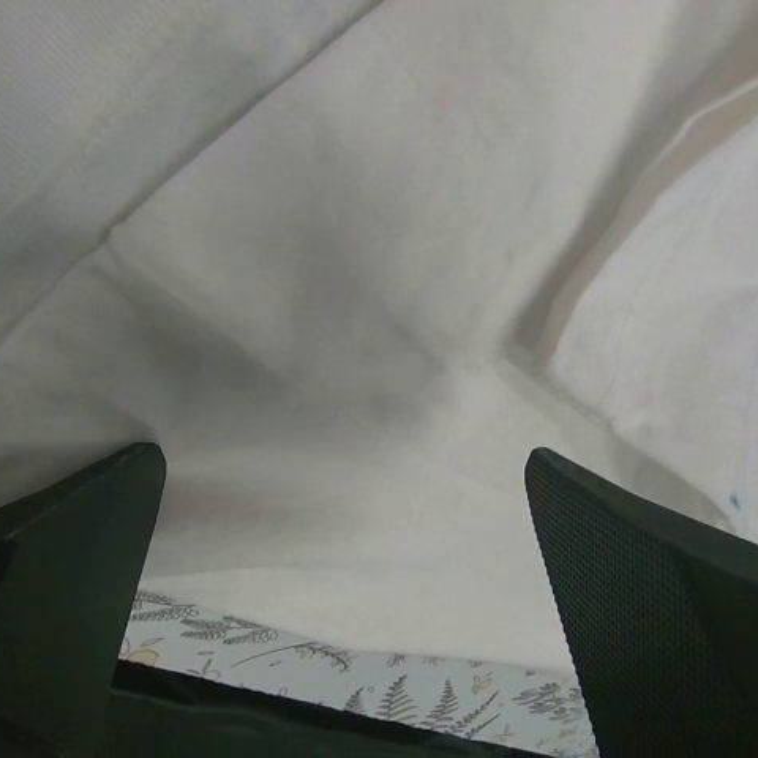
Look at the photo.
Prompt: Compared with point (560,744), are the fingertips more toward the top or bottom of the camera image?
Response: top

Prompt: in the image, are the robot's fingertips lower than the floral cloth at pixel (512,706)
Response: no

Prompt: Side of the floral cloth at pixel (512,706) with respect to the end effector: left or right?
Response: right

